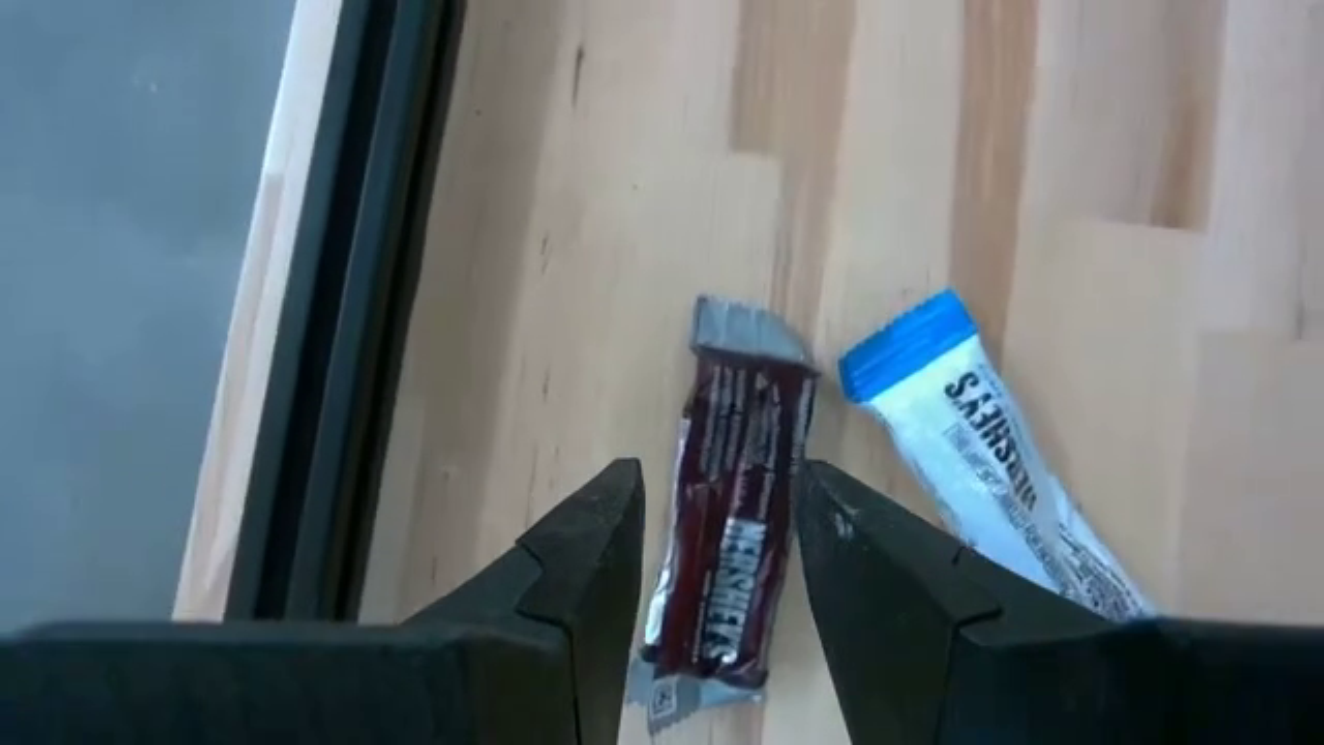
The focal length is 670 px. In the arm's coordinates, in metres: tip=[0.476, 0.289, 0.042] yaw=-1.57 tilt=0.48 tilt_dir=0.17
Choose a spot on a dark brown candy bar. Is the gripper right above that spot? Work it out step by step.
Dark brown candy bar: at (729, 526)
Spot straight below the gripper: (729, 488)
Error right in the picture ≈ 0.000 m
Error up in the picture ≈ -0.008 m
Picture right, in the arm's axes = (cos(yaw), sin(yaw)) = (cos(-1.57), sin(-1.57)) = (0.001, -1.000)
Picture up, in the arm's axes = (-sin(yaw), cos(yaw)) = (1.000, 0.001)
Move = error right * picture right + error up * picture up = 0.000 * (0.001, -1.000) + (-0.008) * (1.000, 0.001) = (-0.008, 0.000) m
New position = tip + move = (0.476, 0.289) + (-0.008, 0.000) = (0.468, 0.289) m
Length of the move = sqrt((-0.008)^2 + 0.000^2) = 0.008 m
Lined up (within 0.02 m)? 0.008 < 0.02, so yes
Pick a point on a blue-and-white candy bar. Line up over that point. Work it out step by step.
Blue-and-white candy bar: at (994, 466)
Spot straight below the gripper: (729, 488)
Error right in the picture ≈ 0.053 m
Error up in the picture ≈ 0.004 m
Picture right, in the arm's axes = (cos(yaw), sin(yaw)) = (cos(-1.57), sin(-1.57)) = (0.001, -1.000)
Picture up, in the arm's axes = (-sin(yaw), cos(yaw)) = (1.000, 0.001)
Move = error right * picture right + error up * picture up = 0.053 * (0.001, -1.000) + 0.004 * (1.000, 0.001) = (0.004, -0.053) m
New position = tip + move = (0.476, 0.289) + (0.004, -0.053) = (0.480, 0.236) m
Length of the move = sqrt(0.004^2 + (-0.053)^2) = 0.053 m
Lined up to begin with (within 0.02 m)? 0.053 >= 0.02, so no
